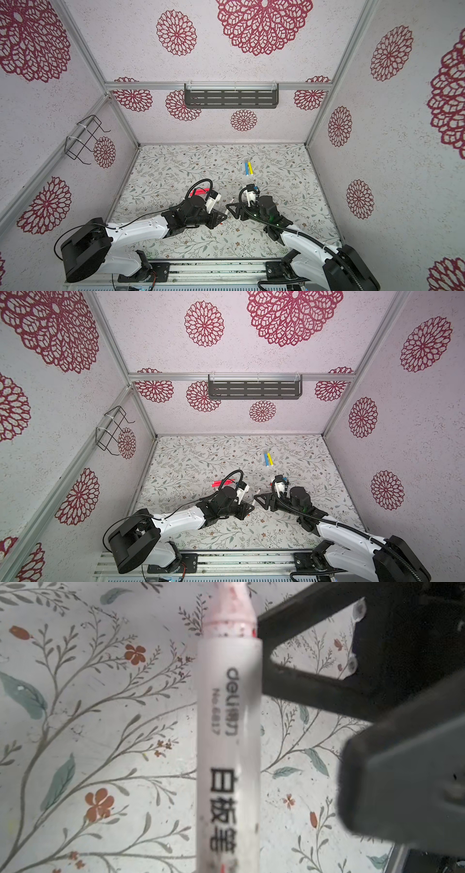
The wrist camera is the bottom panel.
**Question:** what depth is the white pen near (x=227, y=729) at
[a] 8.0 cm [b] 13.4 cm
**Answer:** [a] 8.0 cm

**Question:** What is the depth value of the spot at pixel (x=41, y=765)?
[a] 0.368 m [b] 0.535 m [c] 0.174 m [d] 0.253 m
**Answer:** [c] 0.174 m

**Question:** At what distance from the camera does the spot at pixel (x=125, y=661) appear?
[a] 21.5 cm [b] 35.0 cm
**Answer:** [a] 21.5 cm

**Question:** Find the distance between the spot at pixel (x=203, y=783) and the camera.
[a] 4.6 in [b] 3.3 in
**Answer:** [b] 3.3 in

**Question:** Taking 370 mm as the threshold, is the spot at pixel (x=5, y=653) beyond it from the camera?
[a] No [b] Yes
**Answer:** [a] No

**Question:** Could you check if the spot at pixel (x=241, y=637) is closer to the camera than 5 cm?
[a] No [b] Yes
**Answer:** [a] No

